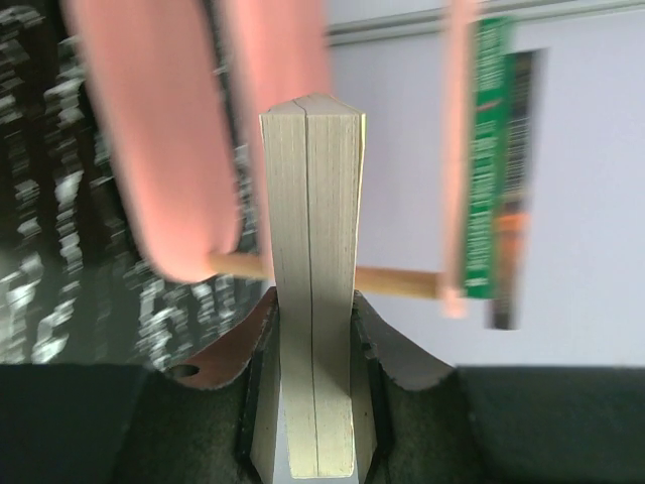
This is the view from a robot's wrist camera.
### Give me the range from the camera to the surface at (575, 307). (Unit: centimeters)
57.1 centimetres

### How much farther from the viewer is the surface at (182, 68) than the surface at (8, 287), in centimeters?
13.7 centimetres

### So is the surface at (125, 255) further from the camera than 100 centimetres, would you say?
no

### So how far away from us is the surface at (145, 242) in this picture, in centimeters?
44.5 centimetres

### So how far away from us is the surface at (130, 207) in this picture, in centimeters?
45.0 centimetres

